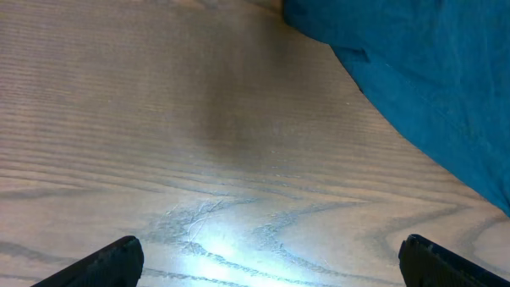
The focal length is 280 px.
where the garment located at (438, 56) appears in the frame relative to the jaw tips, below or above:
Above
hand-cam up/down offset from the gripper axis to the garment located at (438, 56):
Up: 1.4 in
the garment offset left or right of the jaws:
Right: 7.0 in
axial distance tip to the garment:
9.3 in
